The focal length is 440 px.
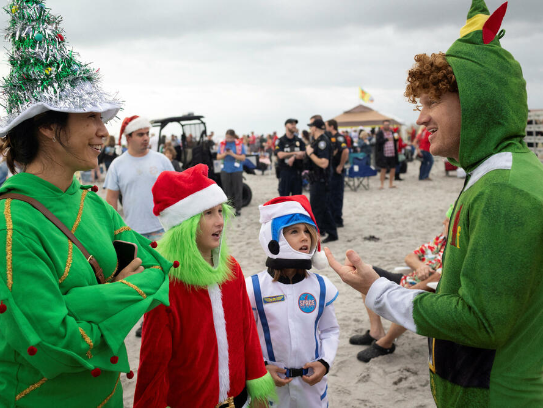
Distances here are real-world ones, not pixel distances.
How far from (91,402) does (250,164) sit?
10.3 meters

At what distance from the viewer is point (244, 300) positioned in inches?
88.1

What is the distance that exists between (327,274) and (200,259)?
443 cm

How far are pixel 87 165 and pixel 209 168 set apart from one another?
8799 millimetres

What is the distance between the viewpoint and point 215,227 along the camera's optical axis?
228 cm

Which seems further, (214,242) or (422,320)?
(214,242)

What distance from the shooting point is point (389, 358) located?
4013mm

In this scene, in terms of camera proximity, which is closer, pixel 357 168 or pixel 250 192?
pixel 250 192

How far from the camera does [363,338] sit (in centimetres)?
430

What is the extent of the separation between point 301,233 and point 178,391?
1.18 meters

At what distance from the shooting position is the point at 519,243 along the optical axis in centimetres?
134

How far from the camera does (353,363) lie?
3.96 meters

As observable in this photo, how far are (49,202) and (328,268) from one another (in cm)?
534

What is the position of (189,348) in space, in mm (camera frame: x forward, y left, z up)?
(1996, 378, -660)

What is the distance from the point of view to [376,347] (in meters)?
4.06

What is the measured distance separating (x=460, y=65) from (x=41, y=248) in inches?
60.8

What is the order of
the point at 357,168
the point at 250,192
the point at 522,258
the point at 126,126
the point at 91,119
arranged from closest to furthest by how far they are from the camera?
the point at 522,258, the point at 91,119, the point at 126,126, the point at 250,192, the point at 357,168

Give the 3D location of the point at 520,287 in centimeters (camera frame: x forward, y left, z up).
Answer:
(135, -75, -25)

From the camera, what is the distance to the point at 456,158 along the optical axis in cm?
176

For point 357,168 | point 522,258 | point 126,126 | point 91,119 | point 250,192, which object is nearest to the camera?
point 522,258

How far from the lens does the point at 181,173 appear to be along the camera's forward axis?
2.36 m

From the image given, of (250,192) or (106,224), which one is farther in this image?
(250,192)

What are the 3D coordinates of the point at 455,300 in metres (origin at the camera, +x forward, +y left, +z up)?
(1.45, -0.60, -0.31)
